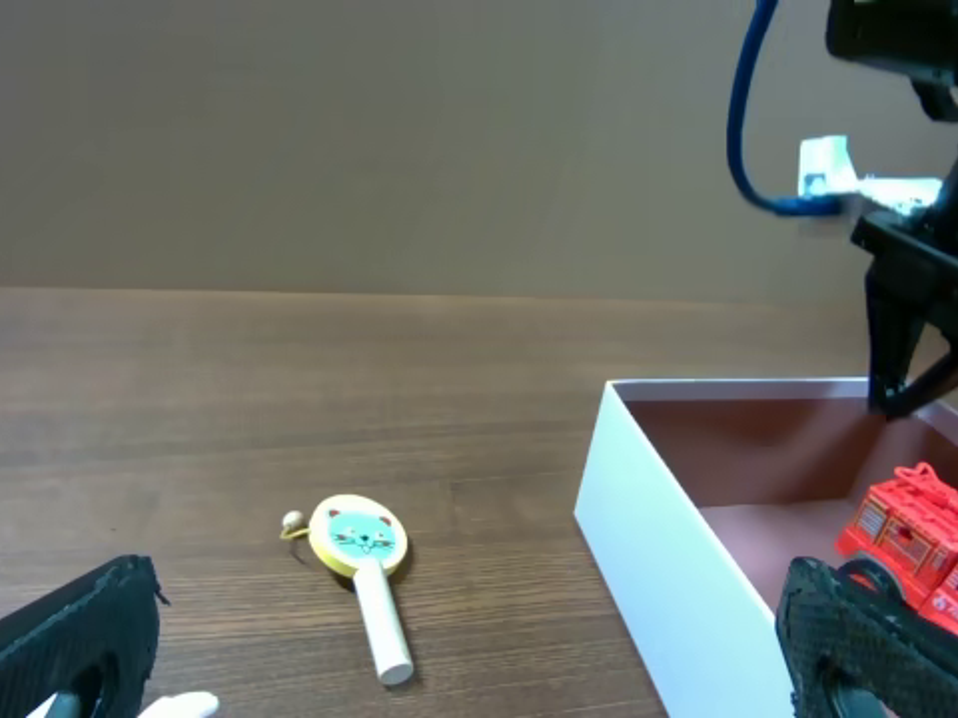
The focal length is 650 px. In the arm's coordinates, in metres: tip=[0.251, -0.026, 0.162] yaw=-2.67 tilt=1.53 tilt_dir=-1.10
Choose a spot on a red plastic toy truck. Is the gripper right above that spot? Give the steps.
Red plastic toy truck: pixel (925, 547)
Going straight down, the gripper lands: below the picture
Gap right in the picture ≈ 0.221 m
Gap up in the picture ≈ 0.151 m
Picture right, in the arm's axes = (cos(yaw), sin(yaw)) = (cos(-2.67), sin(-2.67)) = (-0.891, -0.454)
Picture up, in the arm's axes = (-sin(yaw), cos(yaw)) = (0.454, -0.891)
Move = gap right * picture right + gap up * picture up = 0.221 * (-0.891, -0.454) + 0.151 * (0.454, -0.891) = (-0.128, -0.235) m
Goal = tip + move = (0.251, -0.026) + (-0.128, -0.235) = (0.123, -0.261) m
Length of the move = sqrt((-0.128)^2 + (-0.235)^2) = 0.268 m
Lined up (within 0.02 m)? 0.268 >= 0.02, so no
